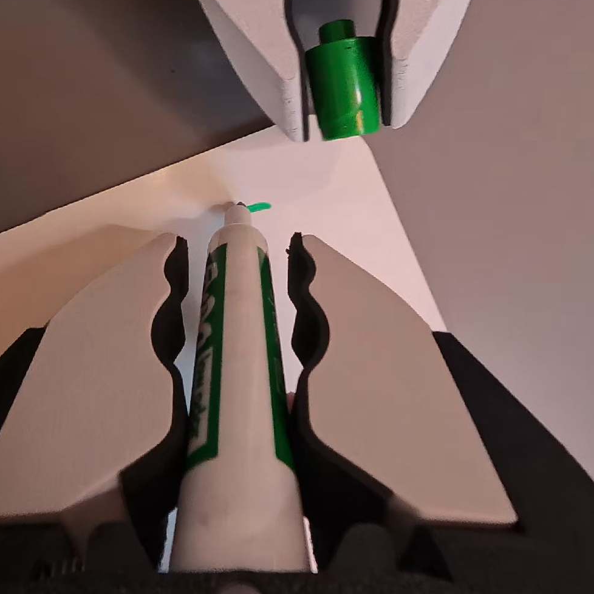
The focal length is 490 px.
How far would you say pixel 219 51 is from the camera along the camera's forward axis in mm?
161

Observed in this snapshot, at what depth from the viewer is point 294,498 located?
0.229ft

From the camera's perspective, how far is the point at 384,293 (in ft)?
0.350

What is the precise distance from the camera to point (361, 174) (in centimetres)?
17.1

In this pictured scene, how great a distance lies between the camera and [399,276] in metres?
0.173

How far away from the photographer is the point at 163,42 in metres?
0.157

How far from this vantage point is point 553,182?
18.7 centimetres

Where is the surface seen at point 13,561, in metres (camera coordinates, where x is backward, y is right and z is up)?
(-0.056, -0.034, -0.031)

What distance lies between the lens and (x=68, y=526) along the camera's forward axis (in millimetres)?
61

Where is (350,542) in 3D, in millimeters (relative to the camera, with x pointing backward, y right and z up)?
(-62, 6, -29)

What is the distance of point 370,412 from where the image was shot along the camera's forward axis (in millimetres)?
80
